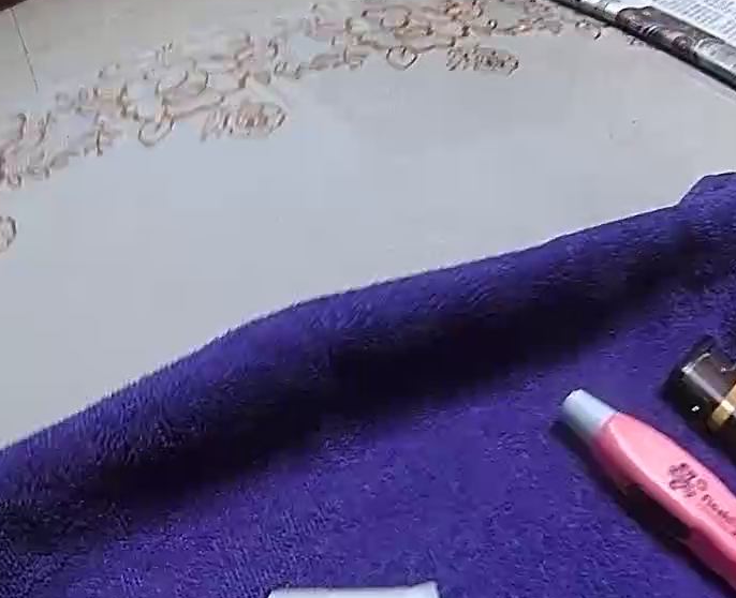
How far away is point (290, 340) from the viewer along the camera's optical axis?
0.436 ft

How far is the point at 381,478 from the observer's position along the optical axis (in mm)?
144

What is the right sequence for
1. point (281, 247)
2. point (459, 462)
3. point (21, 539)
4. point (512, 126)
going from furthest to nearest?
point (512, 126), point (281, 247), point (459, 462), point (21, 539)

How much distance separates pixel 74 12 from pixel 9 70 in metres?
0.259

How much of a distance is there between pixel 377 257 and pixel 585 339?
0.067 metres

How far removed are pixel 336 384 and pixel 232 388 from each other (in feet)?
0.074

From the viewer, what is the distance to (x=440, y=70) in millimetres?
278

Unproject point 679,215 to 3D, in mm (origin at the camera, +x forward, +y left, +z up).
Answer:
(162, -81, 26)

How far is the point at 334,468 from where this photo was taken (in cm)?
14.5

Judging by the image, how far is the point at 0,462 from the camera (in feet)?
0.378

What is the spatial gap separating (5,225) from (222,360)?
14.3 centimetres

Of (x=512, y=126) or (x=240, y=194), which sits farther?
(x=512, y=126)

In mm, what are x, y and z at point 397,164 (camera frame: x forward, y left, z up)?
(231, -10, 48)

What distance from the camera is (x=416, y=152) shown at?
235mm

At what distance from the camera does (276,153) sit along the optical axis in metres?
0.235

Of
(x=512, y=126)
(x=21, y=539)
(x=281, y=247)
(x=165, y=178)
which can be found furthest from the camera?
(x=512, y=126)

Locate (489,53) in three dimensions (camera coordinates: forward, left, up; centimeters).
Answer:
(29.2, -5.5, 11.8)

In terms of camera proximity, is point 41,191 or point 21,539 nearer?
point 21,539

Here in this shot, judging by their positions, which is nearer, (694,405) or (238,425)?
(238,425)

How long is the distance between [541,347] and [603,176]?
4.08 inches

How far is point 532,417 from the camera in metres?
0.155

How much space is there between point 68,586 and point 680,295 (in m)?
0.173

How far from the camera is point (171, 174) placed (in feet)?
0.754
